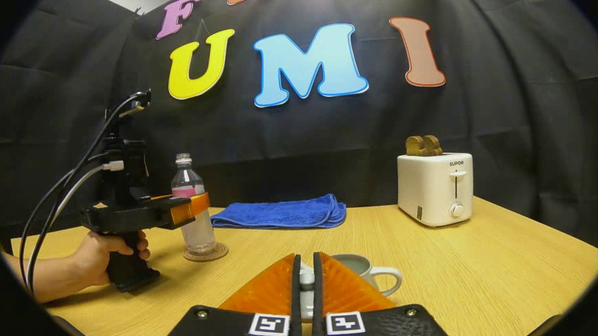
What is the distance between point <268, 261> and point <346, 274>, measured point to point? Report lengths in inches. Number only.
10.6
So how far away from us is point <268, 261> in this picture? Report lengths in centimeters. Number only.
34.1
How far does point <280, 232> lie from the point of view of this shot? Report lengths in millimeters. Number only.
496
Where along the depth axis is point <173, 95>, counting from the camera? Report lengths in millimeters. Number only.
732
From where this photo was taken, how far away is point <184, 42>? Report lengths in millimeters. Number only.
744
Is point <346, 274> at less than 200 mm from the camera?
Yep
